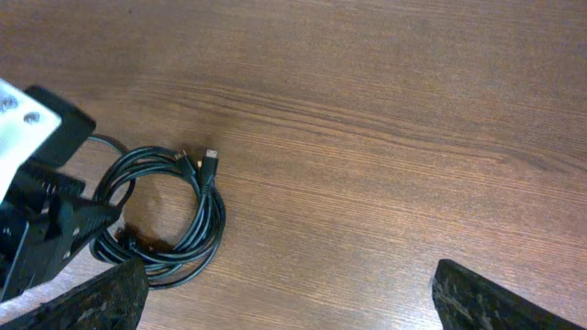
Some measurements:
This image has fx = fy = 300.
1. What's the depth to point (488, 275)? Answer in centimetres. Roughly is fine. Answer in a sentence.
From where the picture was taken, point (488, 275) is about 29 centimetres away.
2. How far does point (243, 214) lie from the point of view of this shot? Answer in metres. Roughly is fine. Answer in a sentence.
The z-distance from the camera to point (243, 214) is 0.32 metres.
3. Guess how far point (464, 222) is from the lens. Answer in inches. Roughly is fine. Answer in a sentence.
The distance between the lens and point (464, 222) is 12 inches.
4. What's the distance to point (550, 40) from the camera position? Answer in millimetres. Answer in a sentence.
The range from the camera to point (550, 40) is 349 millimetres.
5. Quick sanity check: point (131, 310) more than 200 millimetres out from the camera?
No.
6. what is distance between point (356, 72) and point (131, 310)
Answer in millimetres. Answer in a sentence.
The distance of point (356, 72) from point (131, 310) is about 332 millimetres.
